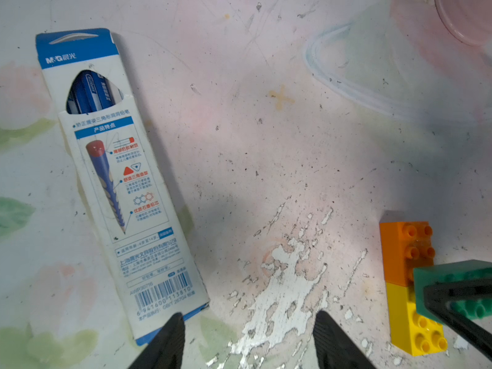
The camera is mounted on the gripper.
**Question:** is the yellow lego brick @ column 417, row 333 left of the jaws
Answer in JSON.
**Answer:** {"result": false}

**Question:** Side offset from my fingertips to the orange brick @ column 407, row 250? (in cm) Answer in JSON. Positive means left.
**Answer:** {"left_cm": -12.5}

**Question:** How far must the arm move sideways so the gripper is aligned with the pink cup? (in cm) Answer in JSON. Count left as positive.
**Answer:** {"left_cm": -24.0}

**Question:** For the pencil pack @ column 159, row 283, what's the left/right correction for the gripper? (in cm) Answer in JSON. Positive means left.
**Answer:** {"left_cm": 5.7}

